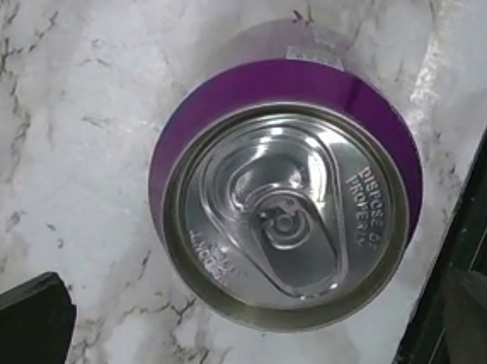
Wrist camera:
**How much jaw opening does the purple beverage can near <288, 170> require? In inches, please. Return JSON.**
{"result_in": 2.3}

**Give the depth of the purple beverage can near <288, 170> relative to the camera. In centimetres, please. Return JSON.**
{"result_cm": 14.1}

